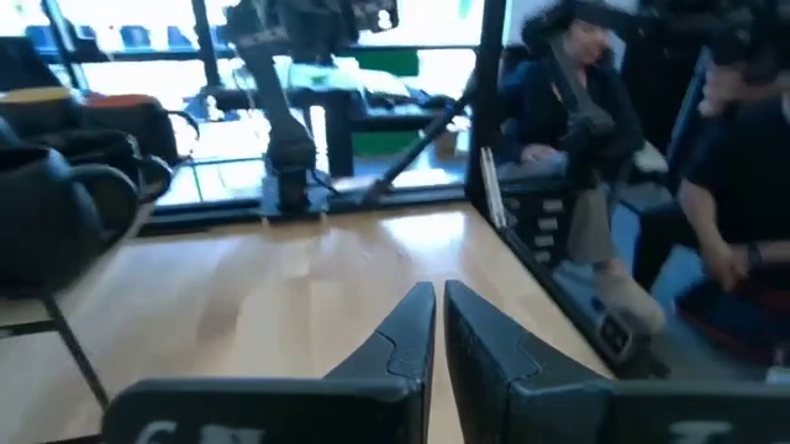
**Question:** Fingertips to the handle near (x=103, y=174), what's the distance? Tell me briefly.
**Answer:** Roughly 35.9 centimeters.

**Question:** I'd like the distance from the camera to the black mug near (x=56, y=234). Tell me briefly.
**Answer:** I'd estimate 31.0 centimeters.

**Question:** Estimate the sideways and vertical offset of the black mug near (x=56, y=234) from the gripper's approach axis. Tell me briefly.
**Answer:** Move the gripper 27.9 centimeters left and 5.7 centimeters down.

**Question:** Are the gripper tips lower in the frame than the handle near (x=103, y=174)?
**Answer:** Yes.

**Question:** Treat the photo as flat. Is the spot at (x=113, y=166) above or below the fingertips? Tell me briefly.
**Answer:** The spot at (x=113, y=166) appears above the fingertips in the photo.

